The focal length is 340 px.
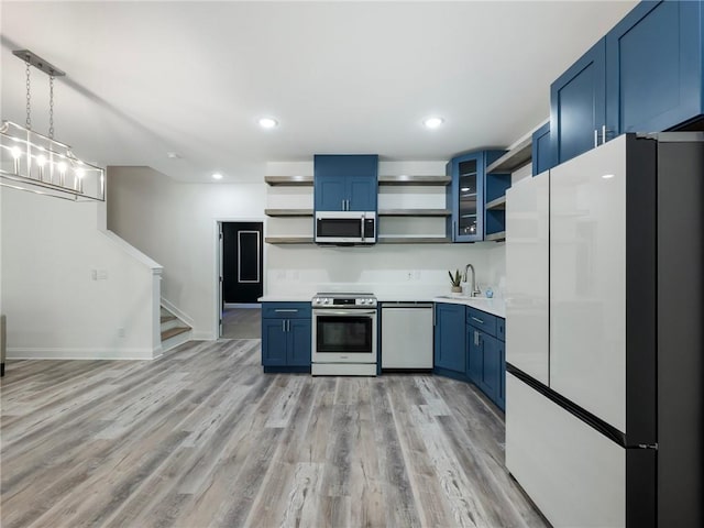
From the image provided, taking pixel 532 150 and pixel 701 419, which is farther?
pixel 532 150

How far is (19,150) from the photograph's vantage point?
7.38 ft

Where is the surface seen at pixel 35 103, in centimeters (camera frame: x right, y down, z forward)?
(-270, -136, 288)

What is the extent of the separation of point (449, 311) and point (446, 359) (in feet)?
1.78

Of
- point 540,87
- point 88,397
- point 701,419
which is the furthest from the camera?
point 88,397

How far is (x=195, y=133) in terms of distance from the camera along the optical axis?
3.46m

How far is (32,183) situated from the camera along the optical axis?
2.38m

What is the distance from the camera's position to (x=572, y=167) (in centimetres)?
149

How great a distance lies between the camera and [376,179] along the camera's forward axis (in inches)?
163

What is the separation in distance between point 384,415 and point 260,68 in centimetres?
286

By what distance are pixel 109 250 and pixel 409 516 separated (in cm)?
482

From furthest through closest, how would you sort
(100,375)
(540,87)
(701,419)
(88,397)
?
(100,375)
(88,397)
(540,87)
(701,419)

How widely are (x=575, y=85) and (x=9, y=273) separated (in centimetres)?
646

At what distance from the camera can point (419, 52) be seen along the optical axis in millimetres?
2068

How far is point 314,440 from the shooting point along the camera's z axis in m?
2.53

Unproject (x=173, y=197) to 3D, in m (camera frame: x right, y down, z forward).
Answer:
(-3.06, -1.14, 5.77)

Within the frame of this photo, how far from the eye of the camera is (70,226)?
451 cm

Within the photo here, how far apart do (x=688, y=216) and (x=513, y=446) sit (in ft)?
5.07

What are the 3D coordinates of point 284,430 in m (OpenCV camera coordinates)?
(-0.54, 1.32, 2.68)

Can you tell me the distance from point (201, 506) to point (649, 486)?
80.4 inches

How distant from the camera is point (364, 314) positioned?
391 cm

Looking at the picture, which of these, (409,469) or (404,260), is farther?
(404,260)

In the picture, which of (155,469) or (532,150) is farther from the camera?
(532,150)
